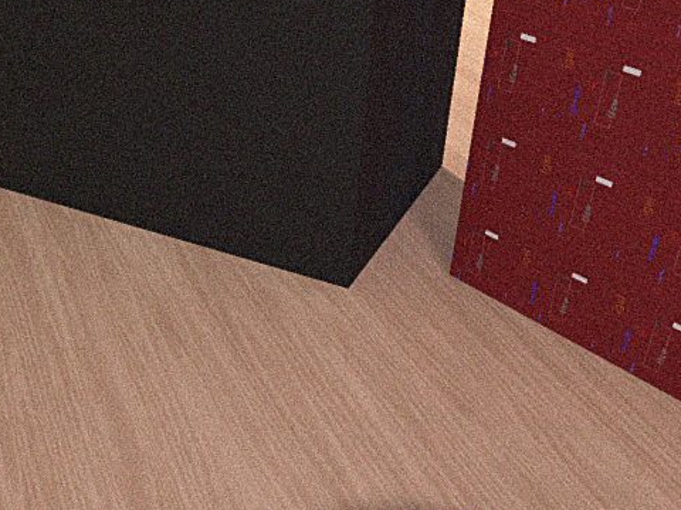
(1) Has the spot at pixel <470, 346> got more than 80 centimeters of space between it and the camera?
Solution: no
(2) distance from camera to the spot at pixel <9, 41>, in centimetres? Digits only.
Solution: 57.5
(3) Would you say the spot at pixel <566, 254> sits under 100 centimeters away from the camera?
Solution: yes
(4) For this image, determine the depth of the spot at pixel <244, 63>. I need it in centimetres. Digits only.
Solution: 51.5
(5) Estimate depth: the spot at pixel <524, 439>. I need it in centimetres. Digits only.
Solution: 45.8
